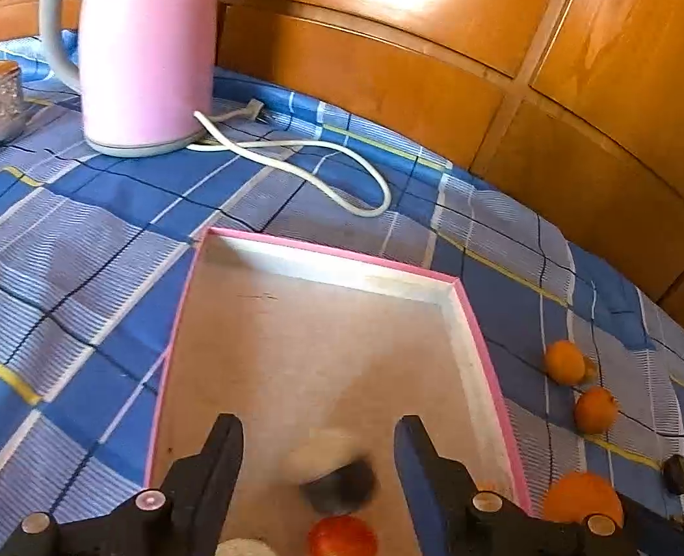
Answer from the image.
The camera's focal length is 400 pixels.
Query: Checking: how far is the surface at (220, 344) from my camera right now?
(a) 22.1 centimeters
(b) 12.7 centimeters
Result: (a) 22.1 centimeters
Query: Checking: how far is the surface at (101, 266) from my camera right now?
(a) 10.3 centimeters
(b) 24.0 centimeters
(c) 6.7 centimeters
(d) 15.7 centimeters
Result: (b) 24.0 centimeters
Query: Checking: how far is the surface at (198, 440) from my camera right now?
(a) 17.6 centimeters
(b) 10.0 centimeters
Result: (a) 17.6 centimeters
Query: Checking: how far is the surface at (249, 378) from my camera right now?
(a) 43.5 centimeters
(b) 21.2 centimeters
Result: (b) 21.2 centimeters
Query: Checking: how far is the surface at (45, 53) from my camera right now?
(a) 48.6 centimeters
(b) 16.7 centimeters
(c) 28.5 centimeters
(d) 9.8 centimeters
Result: (c) 28.5 centimeters
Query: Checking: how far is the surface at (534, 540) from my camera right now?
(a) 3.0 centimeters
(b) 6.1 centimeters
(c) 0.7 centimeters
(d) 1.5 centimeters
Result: (b) 6.1 centimeters
